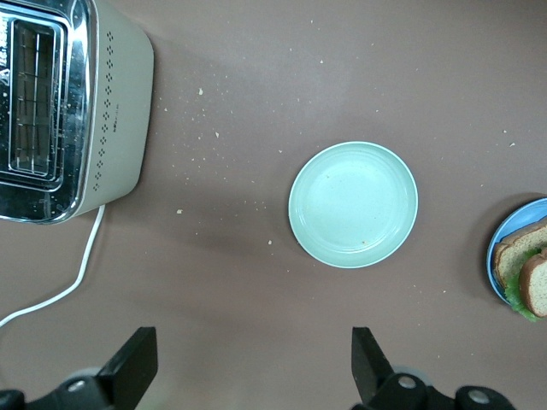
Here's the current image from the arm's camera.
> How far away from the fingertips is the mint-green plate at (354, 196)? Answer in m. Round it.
0.39 meters
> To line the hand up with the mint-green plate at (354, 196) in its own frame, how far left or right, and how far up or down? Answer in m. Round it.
right: 0.13 meters, then up: 0.05 meters
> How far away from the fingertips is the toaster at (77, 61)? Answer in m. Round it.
0.30 meters
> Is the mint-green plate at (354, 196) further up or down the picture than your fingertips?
up
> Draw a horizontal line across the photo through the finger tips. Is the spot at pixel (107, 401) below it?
yes
